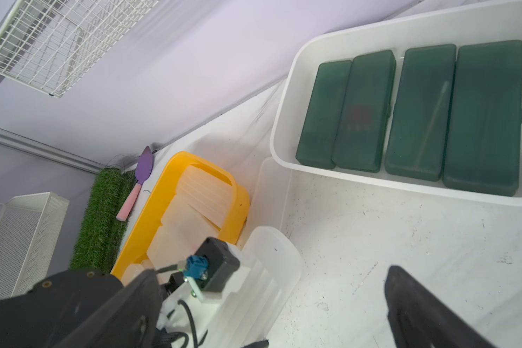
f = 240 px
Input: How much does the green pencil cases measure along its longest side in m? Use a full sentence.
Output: Measured end to end, the green pencil cases is approximately 0.196 metres.
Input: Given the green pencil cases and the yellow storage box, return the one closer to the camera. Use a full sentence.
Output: Between the green pencil cases and the yellow storage box, the one that comes first in depth is the green pencil cases.
